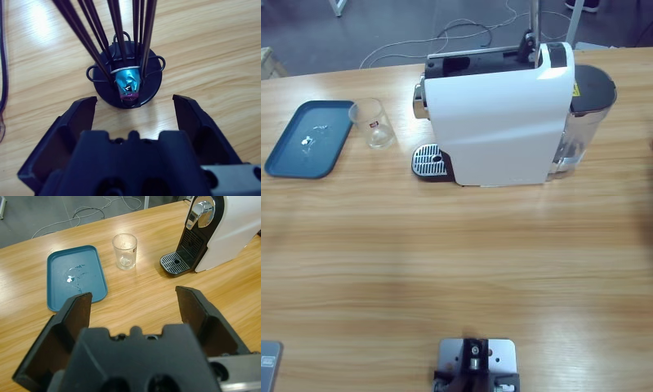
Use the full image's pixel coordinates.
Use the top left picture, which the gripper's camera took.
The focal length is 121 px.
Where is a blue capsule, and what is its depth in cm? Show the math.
Position in the image: (128, 83)
Edges: (117, 86), (140, 82)
Size in the image = sqrt((140 - 117)^2 + (86 - 82)^2) = 23 px
Real size ≈ 2.8 cm
Depth = focal length * real size / size in the image = 121 * 2.8 / 23 = 14.7 cm
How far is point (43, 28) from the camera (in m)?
0.21
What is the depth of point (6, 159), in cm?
18.6
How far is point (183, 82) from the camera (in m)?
0.20
